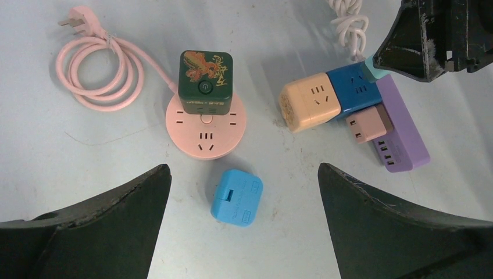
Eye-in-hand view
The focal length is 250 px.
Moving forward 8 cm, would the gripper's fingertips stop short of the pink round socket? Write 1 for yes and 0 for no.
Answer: 1
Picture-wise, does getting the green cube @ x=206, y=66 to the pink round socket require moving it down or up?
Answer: down
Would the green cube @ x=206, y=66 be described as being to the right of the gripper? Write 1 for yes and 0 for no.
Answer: 0
